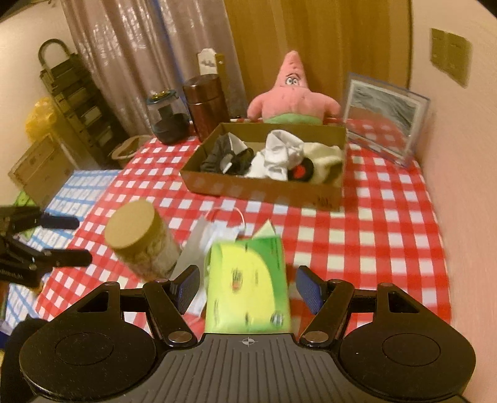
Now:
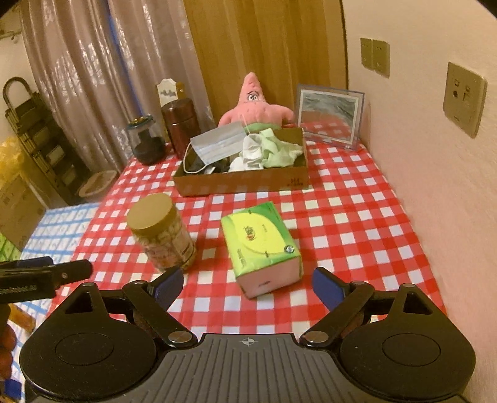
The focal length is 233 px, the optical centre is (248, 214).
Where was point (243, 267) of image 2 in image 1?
[214, 326]
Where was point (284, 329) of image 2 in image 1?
hidden
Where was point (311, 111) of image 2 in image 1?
[361, 108]
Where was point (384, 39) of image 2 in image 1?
[462, 35]
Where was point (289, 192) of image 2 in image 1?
[314, 213]
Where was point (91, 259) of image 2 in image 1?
[87, 247]
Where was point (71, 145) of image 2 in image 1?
[109, 106]
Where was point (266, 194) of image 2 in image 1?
[285, 210]
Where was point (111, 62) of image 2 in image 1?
[151, 27]
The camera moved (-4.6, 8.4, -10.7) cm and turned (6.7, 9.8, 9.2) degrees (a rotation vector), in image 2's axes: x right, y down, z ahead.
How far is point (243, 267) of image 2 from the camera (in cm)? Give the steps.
In image 1: (214, 326)
Lens distortion: too large to triangulate
Estimated depth ~ 31.8 cm
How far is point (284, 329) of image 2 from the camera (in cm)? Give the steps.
In image 1: hidden, so can't triangulate
Estimated depth ~ 31.8 cm
